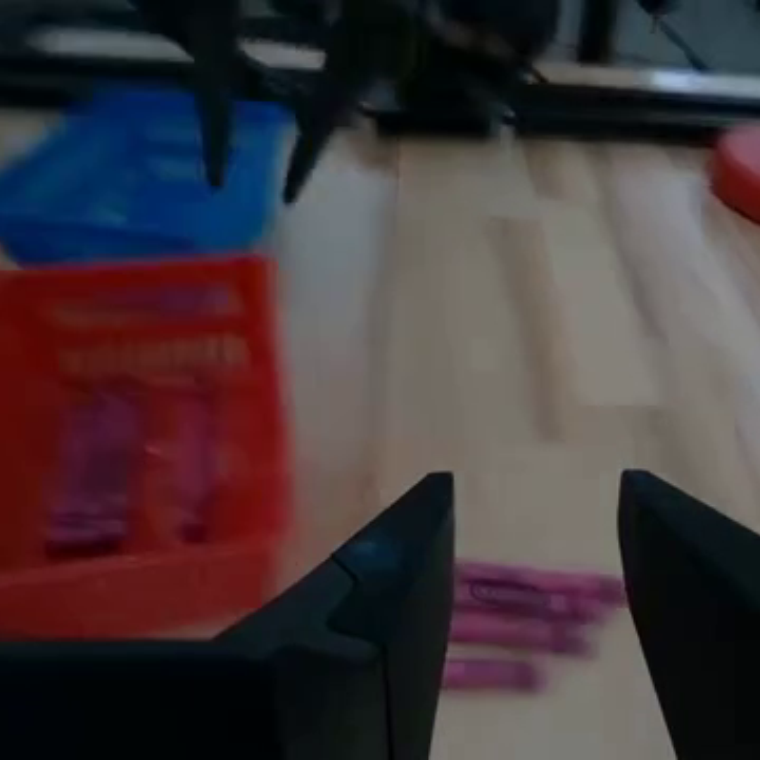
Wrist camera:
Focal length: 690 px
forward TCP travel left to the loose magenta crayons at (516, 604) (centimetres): 10.0
